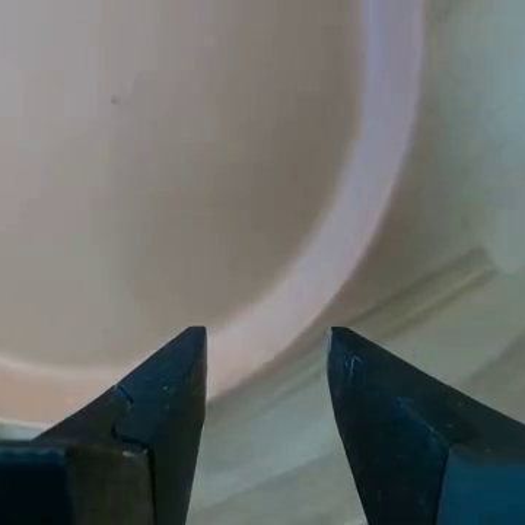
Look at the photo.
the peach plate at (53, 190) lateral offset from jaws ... 2.4 in to the left
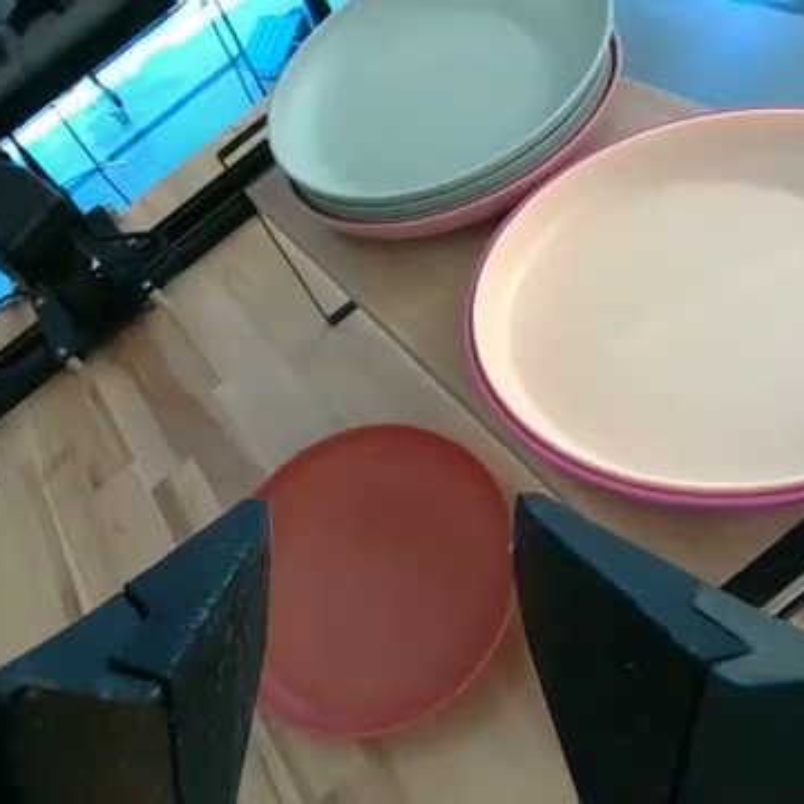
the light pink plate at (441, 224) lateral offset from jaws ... 1.8 in to the right
